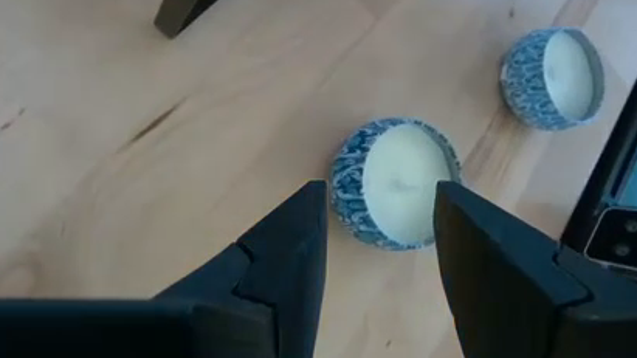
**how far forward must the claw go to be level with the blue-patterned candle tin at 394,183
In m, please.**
Approximately 0.11 metres.

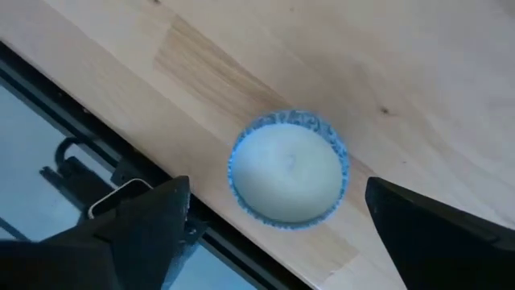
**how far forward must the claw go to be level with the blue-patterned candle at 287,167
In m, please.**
Approximately 0.02 metres.

